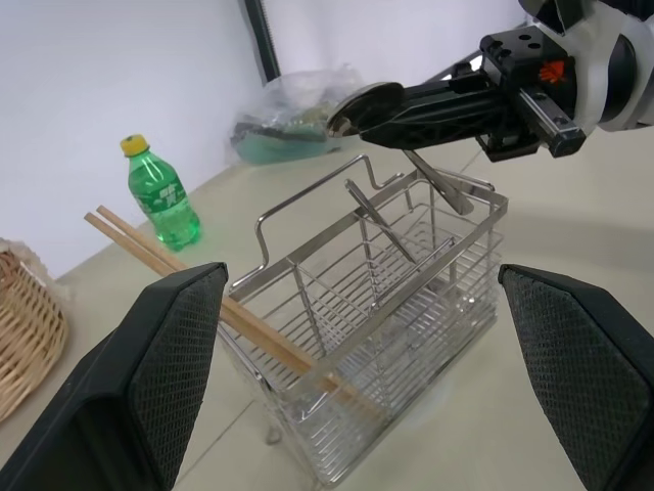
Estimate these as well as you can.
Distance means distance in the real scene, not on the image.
Question: Kindly provide the distance between the point at column 635, row 469 and the point at column 626, row 53.
Answer: Approx. 201 millimetres.

Question: How far is the point at column 85, row 367 from the point at column 525, row 325?
Answer: Approx. 87 millimetres.

Question: Taking 40 millimetres as the threshold, is the point at column 635, row 469 beyond it from the camera? (Y/N)
Answer: Y.

Question: Where along the depth axis is the point at column 531, row 65, counting from the camera?
Answer: Approx. 186 millimetres.

Question: Which object lies further away from the lens, the point at column 85, row 367 or the point at column 525, row 325?
Answer: The point at column 525, row 325.

Question: Where along the depth axis is the point at column 466, row 408, counting from the camera?
Answer: Approx. 295 millimetres.

Question: The point at column 626, row 53 and the point at column 383, row 385: which one is nearer to the camera?
Answer: The point at column 626, row 53.

Question: Measure the point at column 531, row 65 to the point at column 383, row 385, straight line.
Answer: Approx. 202 millimetres.

